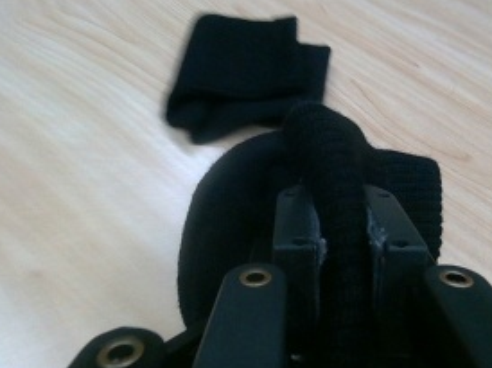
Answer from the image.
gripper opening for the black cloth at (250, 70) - 9 centimetres
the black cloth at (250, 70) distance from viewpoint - 23 centimetres
